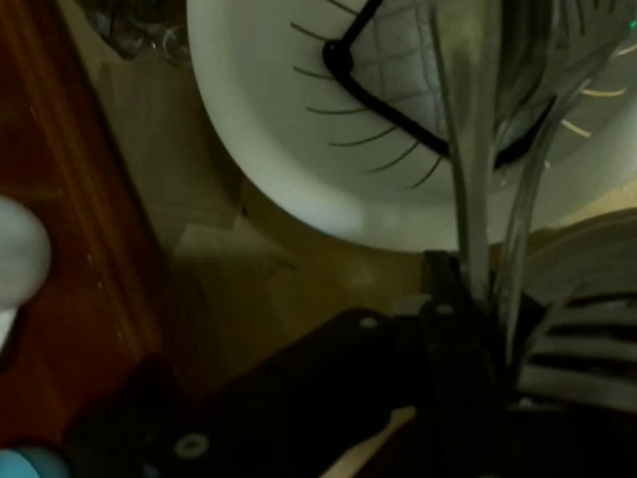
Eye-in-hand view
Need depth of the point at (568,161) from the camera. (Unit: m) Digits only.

0.217

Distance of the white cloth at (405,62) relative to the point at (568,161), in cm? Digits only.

17.3

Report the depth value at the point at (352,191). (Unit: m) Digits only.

0.262

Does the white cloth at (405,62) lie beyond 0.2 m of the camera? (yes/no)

Yes

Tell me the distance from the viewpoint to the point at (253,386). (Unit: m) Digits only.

0.100

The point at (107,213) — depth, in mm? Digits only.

341

